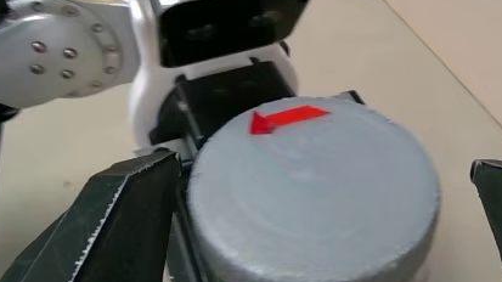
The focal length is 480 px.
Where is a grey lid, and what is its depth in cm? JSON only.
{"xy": [314, 212], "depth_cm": 8.2}
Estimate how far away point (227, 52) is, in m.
0.139
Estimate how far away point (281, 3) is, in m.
0.123
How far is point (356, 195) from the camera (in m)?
0.085
